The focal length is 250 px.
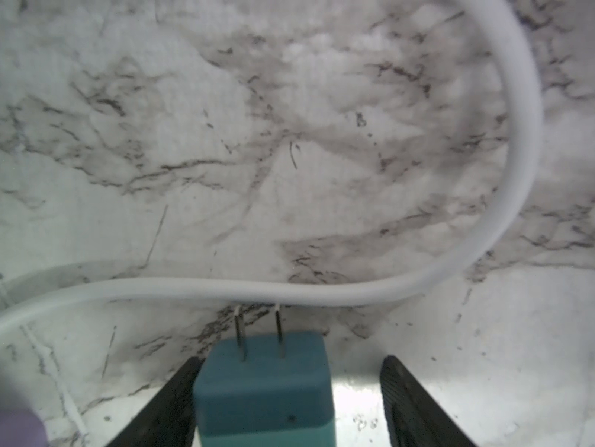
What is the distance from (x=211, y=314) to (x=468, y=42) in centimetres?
11.5

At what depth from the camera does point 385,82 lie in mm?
79

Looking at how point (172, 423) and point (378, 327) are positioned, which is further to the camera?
point (378, 327)

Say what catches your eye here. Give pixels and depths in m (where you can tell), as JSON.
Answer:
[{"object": "teal adapter", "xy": [263, 391], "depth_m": 0.065}, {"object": "white cord", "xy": [308, 292]}]

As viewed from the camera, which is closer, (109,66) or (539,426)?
(109,66)

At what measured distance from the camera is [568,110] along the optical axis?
0.082 metres

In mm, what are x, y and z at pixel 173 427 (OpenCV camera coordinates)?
(-35, 54, 68)

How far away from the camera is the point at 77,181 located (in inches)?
3.11

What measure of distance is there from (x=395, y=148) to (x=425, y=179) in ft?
0.045

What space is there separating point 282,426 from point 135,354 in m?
0.060

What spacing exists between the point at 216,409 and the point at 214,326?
27mm

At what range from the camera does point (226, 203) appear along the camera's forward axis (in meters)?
0.082

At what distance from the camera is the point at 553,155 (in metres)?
0.083

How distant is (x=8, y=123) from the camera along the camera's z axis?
0.076 m

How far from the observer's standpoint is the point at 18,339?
85 mm

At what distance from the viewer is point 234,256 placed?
8.4 centimetres

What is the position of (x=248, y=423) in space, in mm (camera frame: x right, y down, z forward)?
(-13, 49, 64)
